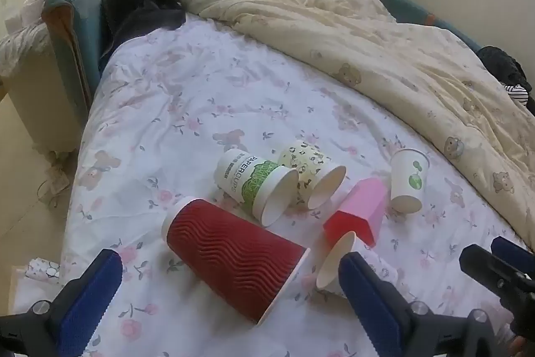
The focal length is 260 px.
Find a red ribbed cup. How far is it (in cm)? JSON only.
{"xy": [245, 262], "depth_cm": 19.8}
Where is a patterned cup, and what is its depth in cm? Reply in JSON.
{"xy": [321, 176], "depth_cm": 27.9}
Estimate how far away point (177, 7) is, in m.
0.845
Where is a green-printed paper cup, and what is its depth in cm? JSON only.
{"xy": [263, 185], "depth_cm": 26.1}
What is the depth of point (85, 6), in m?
0.345
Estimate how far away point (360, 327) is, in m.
0.222
